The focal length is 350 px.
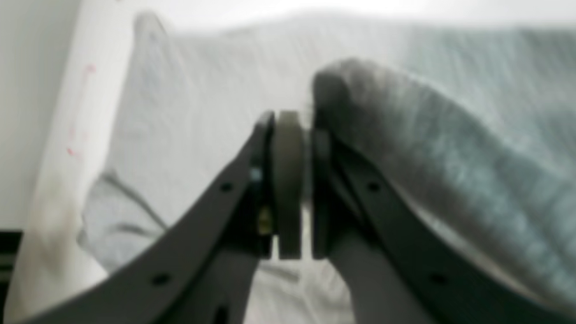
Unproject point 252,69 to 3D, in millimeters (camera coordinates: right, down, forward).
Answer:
(-30, -79, 298)

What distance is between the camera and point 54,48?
77.4cm

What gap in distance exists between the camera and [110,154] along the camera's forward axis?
0.477m

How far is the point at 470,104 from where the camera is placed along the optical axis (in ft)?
0.560

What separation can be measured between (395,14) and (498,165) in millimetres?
110

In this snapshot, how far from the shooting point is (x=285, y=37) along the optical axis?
0.275 m

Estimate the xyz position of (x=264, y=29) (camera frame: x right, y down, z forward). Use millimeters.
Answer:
(-19, -112, 295)

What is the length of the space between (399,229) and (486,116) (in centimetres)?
12.6

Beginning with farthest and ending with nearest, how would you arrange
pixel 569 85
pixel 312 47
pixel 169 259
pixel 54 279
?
1. pixel 54 279
2. pixel 312 47
3. pixel 569 85
4. pixel 169 259

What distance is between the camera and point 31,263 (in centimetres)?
64.0

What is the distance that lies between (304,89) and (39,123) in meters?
0.762

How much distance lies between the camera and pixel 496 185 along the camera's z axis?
0.156 metres

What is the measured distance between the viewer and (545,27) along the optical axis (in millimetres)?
153

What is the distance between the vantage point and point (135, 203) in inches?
15.80

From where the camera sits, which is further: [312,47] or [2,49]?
[2,49]

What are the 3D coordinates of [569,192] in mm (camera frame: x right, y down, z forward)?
(116, 13, 138)

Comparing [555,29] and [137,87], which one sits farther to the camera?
[137,87]

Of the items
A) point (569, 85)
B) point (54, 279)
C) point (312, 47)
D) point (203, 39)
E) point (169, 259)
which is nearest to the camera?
point (169, 259)

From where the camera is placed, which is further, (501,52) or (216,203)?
(501,52)

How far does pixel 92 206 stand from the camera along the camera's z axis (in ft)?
1.583

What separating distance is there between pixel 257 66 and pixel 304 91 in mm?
64

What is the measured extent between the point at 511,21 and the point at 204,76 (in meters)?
0.266

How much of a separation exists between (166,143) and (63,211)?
31.6 cm
